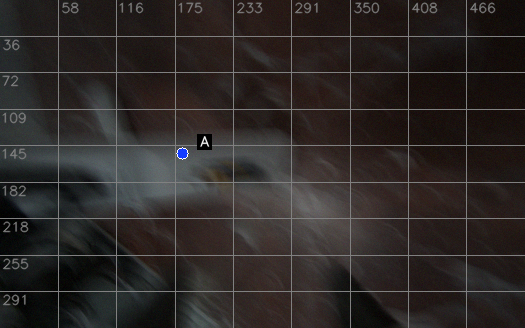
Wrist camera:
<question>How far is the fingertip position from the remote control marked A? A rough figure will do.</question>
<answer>0.08 m</answer>
